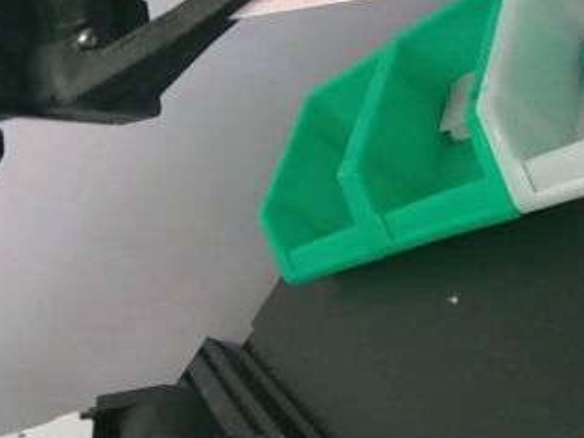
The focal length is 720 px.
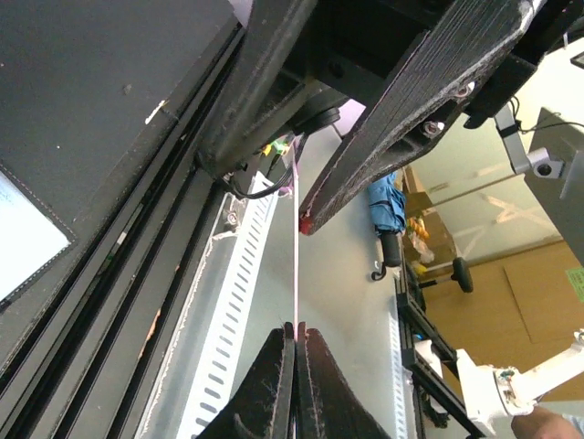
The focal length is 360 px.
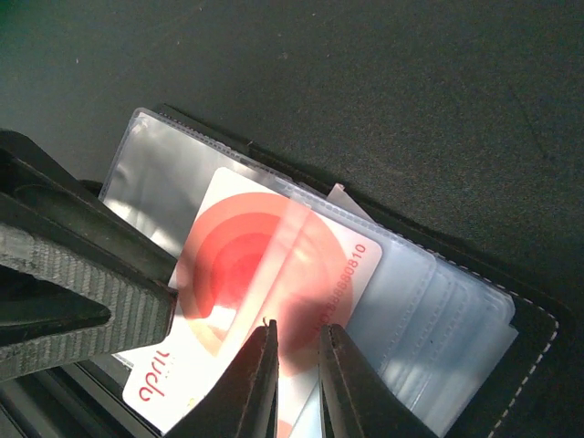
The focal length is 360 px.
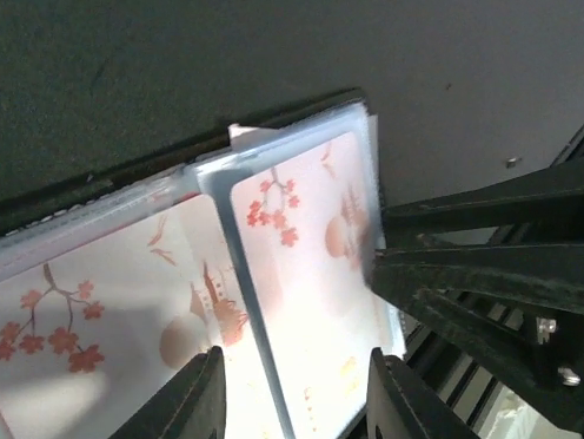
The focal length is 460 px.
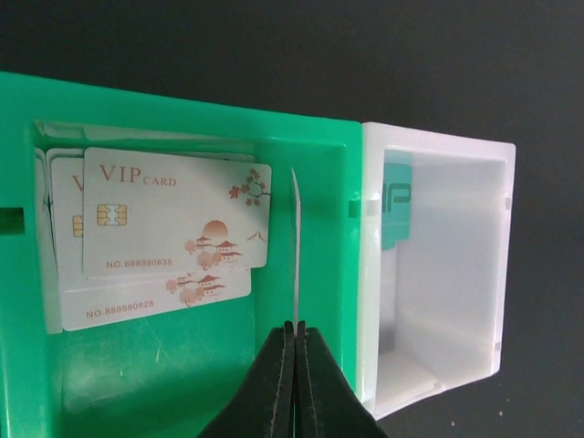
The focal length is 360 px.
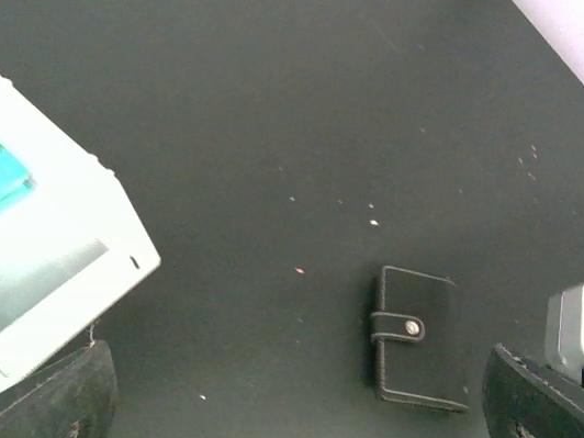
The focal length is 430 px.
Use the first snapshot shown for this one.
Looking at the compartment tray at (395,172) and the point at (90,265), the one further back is the point at (90,265).
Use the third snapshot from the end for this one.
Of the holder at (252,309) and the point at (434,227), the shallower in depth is the holder at (252,309).
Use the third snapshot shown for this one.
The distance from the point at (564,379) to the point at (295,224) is 71 mm.
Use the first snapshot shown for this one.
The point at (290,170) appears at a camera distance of 639 mm.
